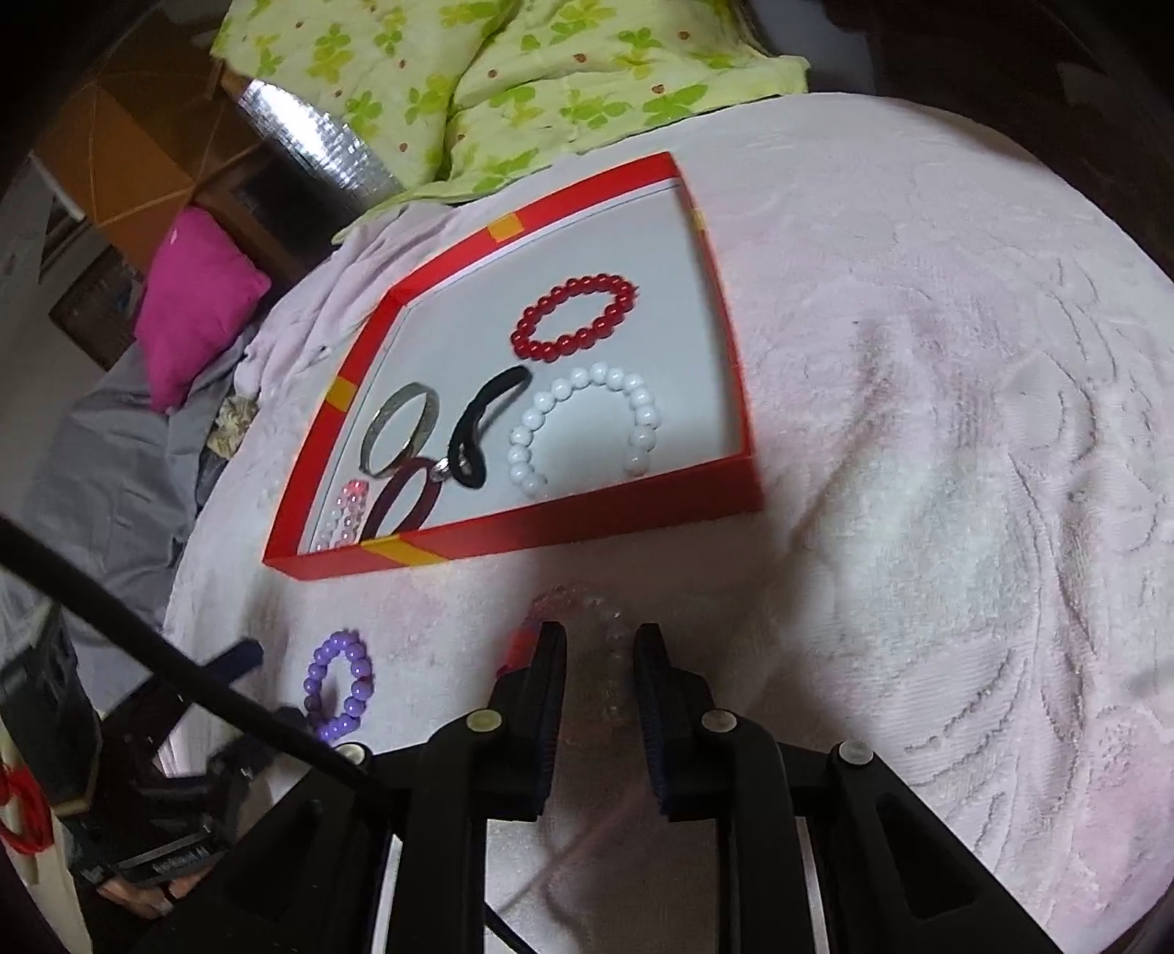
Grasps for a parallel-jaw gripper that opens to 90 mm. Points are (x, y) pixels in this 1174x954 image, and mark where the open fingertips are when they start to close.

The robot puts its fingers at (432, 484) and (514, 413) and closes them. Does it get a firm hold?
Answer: Yes

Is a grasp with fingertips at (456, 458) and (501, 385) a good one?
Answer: No

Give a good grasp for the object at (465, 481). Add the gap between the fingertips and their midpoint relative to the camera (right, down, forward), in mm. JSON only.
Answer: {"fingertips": [[449, 425], [514, 414]], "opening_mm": 43, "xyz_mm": [-55, -46, 206]}

